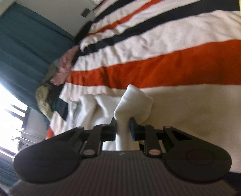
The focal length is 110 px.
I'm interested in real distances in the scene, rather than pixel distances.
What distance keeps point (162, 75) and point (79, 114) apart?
0.322 metres

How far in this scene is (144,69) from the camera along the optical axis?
26.3 centimetres

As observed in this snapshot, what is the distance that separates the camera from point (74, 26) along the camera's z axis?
148.5 centimetres

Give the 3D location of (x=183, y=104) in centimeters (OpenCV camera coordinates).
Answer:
(9.4, 1.6, 15.4)

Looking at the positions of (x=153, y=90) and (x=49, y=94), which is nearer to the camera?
(x=153, y=90)

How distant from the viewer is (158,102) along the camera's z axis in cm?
19.4

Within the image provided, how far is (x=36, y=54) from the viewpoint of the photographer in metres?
1.323

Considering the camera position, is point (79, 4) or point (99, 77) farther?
point (79, 4)

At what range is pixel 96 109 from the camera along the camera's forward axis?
11.80 inches

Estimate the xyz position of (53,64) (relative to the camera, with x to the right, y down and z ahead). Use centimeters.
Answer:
(-99.9, -42.7, 135.9)

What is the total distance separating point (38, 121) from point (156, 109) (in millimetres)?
1864

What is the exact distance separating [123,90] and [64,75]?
1.163m

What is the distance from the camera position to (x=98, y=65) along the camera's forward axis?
470 mm

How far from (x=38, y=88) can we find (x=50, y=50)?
0.670m

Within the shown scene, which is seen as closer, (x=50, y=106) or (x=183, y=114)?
(x=183, y=114)

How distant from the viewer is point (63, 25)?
58.31 inches

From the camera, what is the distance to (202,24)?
0.167m
